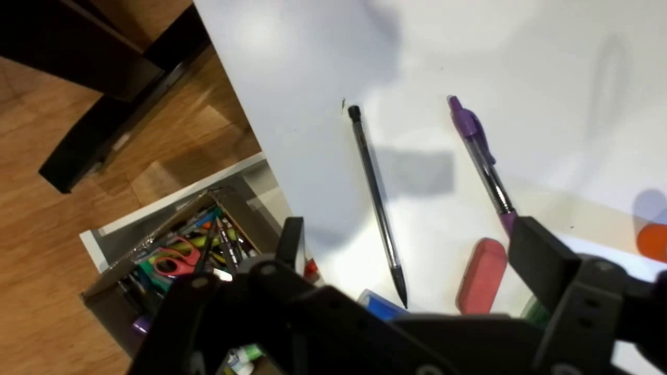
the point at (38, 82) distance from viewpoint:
98.0cm
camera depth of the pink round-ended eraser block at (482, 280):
27.2cm
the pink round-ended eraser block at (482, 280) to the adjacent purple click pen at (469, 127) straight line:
10.9cm
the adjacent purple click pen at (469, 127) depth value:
25.9cm
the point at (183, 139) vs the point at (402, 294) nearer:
the point at (402, 294)
